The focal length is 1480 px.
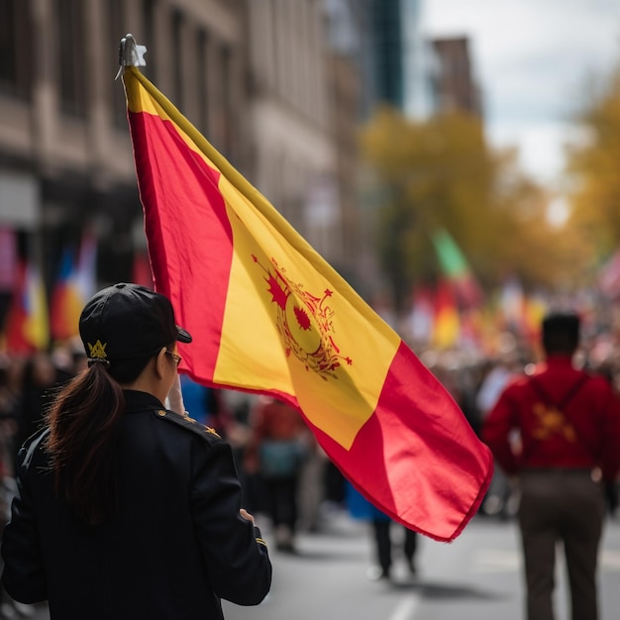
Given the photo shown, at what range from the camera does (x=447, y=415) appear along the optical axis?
4660 millimetres

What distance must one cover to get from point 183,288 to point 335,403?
0.74m

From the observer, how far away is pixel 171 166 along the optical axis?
5.15 meters

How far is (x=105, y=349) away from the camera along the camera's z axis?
371 centimetres

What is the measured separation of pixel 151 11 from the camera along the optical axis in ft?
117

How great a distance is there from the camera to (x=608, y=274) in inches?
2335

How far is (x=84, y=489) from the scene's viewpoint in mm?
3576

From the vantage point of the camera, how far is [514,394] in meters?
7.69

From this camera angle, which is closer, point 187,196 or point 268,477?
point 187,196

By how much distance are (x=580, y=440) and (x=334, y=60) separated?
62821mm

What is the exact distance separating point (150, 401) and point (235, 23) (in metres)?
42.7

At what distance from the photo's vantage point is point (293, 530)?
573 inches

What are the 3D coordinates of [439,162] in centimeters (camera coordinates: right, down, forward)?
(672, -765, 7712)

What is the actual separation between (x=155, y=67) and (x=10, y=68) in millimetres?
9787

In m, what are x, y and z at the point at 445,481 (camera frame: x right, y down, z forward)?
(0.42, 0.53, 4.57)

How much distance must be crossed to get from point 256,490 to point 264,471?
2.98 meters

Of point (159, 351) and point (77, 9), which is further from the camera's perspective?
point (77, 9)

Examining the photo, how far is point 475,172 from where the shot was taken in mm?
78312

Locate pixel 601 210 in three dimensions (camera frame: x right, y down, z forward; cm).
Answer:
(947, -323, 4812)

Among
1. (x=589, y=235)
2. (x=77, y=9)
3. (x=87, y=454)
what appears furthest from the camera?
(x=589, y=235)

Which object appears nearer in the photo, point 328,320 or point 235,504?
point 235,504

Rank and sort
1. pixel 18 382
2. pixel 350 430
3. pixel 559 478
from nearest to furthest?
pixel 350 430
pixel 559 478
pixel 18 382

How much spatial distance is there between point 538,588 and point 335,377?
3.04 meters
